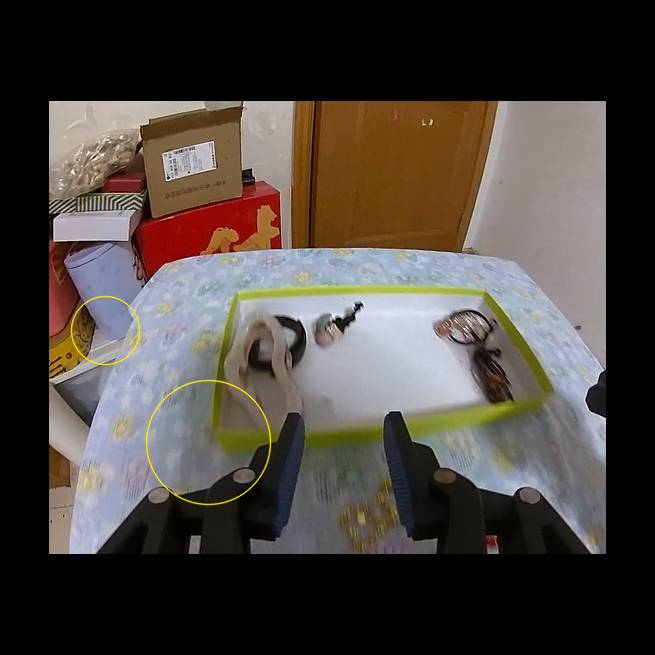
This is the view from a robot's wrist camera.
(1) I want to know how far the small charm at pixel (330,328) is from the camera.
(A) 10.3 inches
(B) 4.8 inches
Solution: (A)
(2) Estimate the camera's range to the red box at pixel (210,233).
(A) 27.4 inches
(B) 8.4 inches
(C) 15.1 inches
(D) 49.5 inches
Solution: (A)
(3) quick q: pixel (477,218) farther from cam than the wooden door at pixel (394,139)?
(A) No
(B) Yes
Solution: (B)
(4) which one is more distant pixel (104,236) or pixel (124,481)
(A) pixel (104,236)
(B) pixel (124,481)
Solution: (A)
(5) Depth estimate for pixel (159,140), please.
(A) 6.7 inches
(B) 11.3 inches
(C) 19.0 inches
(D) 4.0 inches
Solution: (C)
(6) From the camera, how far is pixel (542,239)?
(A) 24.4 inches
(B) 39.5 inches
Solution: (B)
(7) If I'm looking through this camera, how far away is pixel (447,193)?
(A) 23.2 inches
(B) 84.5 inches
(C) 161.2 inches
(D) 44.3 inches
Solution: (D)
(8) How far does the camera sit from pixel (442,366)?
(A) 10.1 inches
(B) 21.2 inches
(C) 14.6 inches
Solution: (A)
